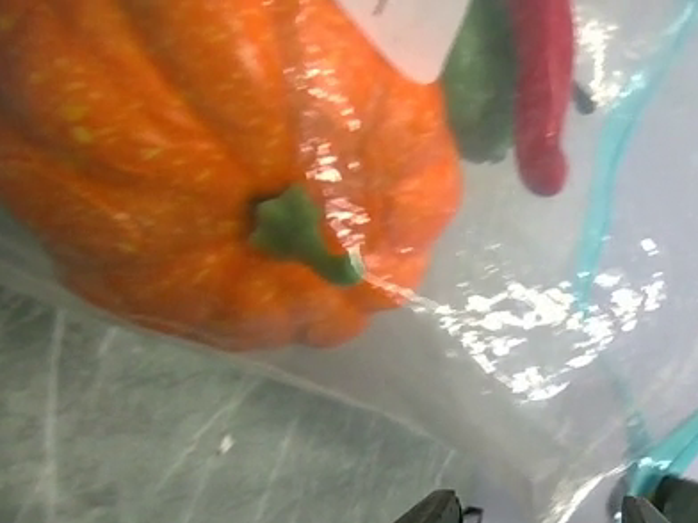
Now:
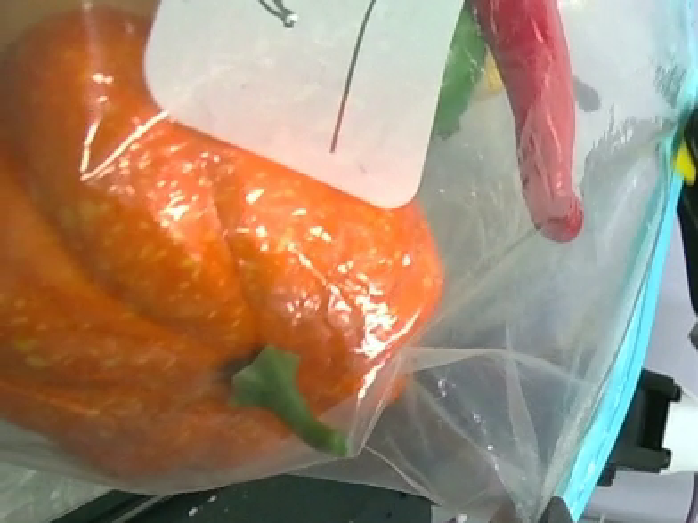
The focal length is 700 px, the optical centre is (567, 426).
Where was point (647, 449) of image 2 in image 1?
out of view
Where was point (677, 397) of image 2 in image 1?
out of view
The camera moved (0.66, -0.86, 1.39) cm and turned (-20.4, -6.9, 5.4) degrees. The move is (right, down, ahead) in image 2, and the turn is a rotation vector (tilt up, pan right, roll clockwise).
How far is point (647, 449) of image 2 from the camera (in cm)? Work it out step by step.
In image 1: out of view, so can't triangulate
Depth by eye: about 46.0 cm
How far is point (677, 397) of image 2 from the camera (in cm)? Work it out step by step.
In image 1: out of view, so can't triangulate
Depth by eye: about 48.1 cm
